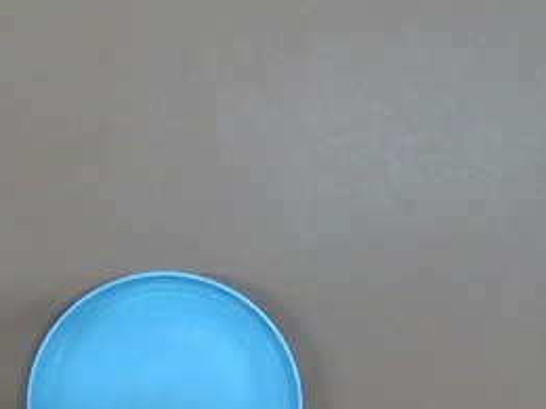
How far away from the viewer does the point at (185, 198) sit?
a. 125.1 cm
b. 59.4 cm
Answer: b
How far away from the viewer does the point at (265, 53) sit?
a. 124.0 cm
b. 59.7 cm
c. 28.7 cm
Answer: b
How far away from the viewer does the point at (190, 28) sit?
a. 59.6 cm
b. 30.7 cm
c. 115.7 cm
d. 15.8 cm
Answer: a
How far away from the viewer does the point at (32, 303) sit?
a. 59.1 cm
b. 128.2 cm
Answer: a
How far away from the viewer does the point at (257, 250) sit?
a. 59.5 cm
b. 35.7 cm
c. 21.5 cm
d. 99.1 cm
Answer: a
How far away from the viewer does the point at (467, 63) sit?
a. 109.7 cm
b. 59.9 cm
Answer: b
